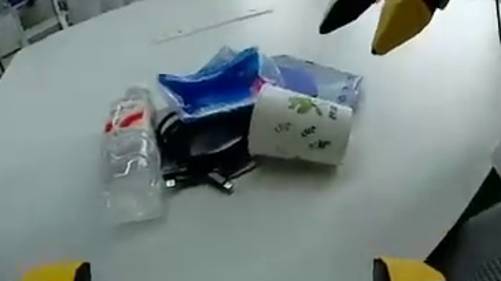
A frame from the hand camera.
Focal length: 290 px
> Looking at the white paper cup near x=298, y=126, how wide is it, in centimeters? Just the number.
5.5
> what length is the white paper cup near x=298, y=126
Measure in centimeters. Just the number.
8.2
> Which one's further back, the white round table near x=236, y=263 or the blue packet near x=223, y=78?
blue packet
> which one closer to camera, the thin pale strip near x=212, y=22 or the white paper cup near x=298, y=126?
white paper cup
